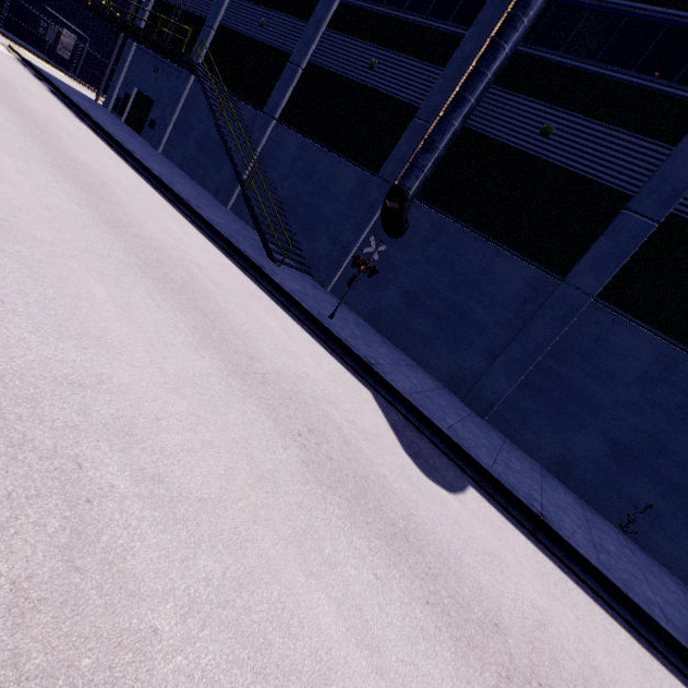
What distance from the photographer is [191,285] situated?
288 inches

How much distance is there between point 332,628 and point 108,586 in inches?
68.3

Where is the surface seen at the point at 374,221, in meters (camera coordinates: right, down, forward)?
(1.24, -5.00, 14.28)

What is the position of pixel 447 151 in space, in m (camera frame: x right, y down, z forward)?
(3.85, -7.18, 13.00)

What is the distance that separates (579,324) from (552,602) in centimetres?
816

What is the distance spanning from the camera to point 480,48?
37.0ft

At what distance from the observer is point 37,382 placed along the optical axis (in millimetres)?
3177

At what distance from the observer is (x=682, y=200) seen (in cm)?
972

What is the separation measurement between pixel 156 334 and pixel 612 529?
1221 centimetres

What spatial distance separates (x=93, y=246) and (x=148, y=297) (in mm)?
1536

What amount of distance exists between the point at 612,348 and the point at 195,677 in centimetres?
1210

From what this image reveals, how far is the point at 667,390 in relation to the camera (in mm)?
9606

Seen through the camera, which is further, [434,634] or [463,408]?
[463,408]

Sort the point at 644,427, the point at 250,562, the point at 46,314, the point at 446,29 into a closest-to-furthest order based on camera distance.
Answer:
the point at 250,562
the point at 46,314
the point at 644,427
the point at 446,29

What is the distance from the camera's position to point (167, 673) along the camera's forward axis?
2.05 meters

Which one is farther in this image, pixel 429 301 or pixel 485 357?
pixel 429 301

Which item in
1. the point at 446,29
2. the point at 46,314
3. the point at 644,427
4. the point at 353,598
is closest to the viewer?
the point at 353,598

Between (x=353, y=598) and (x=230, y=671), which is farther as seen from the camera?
(x=353, y=598)

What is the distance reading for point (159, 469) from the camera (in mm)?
3164

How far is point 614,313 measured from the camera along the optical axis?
1028cm

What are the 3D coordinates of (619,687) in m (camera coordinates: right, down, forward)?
(3.49, 4.35, 4.44)

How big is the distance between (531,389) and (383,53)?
1465 centimetres

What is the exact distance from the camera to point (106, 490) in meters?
2.73
